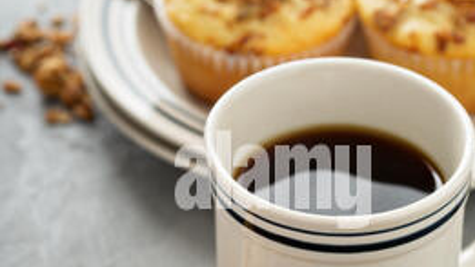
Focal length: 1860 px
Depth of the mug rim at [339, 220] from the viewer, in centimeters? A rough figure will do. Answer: 57cm
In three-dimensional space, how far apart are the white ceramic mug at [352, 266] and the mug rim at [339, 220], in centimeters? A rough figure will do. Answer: 2cm
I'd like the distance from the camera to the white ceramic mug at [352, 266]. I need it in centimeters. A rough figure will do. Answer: 58cm
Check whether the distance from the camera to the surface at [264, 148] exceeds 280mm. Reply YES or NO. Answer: YES
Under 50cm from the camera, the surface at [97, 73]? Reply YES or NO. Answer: NO
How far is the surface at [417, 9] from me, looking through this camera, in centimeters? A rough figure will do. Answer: 72cm
